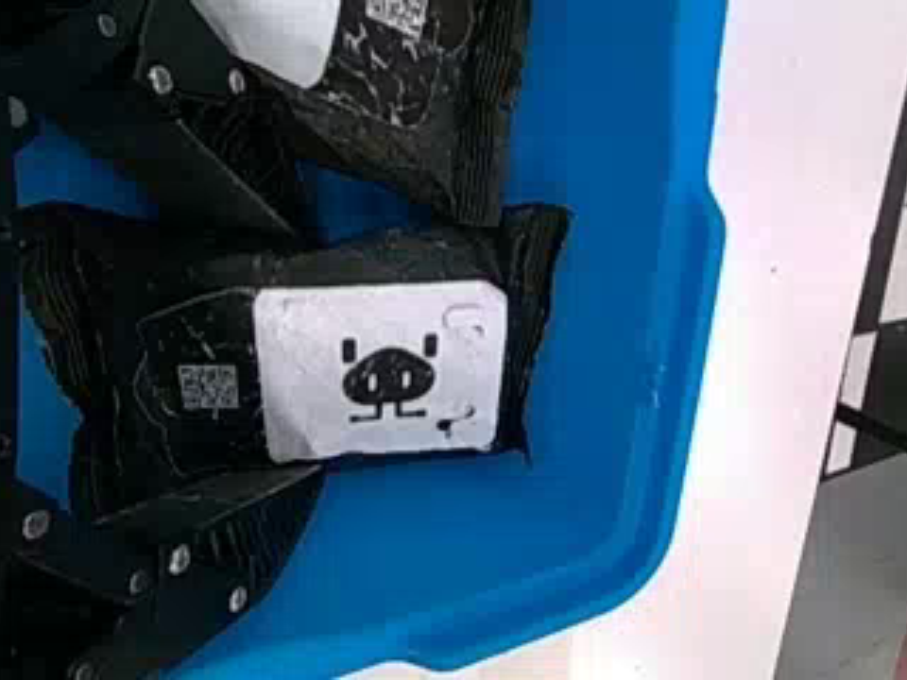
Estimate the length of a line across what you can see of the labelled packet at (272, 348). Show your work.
Actual size ≈ 12.9 cm
Opposite edges: (49, 348), (537, 348)
Apparent size = 537 − 49 = 488 px
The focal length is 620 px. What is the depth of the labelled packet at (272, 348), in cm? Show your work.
Distance from the camera = focal length × actual size ÷ apparent size = 620 × 12.9 ÷ 488 = 16.4 cm
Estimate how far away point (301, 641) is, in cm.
14.7
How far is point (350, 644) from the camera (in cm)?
15.0
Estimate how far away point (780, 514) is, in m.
0.337
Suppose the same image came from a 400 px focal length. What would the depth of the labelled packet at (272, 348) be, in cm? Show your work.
Distance from the camera = focal length × actual size ÷ apparent size = 400 × 12.9 ÷ 488 = 10.6 cm
